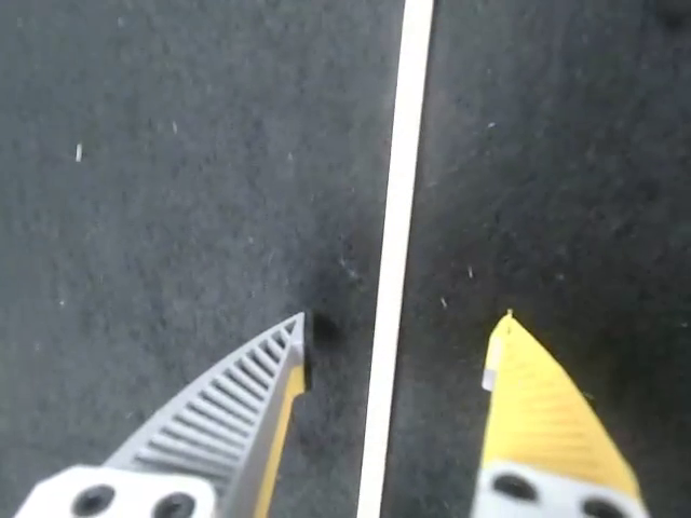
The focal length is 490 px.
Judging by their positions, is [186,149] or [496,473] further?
[186,149]

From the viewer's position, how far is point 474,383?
134 mm

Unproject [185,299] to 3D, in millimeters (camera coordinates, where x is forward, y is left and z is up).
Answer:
(144, 44, -14)

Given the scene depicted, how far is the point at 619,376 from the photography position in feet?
0.424

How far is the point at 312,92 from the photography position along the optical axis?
4.87 inches

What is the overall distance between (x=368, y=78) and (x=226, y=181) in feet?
0.152

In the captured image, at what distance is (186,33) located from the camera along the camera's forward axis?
0.125 m

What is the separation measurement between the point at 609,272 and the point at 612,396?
35 millimetres

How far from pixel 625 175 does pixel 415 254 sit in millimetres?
52

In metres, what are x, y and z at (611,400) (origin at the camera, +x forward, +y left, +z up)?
(0.131, -0.074, -0.039)

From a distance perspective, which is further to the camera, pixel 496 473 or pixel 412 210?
pixel 412 210

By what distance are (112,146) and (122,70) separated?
20mm

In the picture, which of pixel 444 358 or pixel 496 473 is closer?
pixel 496 473

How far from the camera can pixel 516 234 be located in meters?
0.123

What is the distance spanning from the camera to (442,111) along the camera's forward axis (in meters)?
0.118

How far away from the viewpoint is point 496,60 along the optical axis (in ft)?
0.372

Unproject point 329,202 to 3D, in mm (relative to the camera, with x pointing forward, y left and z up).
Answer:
(130, 1, 13)

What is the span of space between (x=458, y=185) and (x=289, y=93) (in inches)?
1.90

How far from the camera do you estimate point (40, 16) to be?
0.129m

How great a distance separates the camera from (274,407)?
3.98 inches
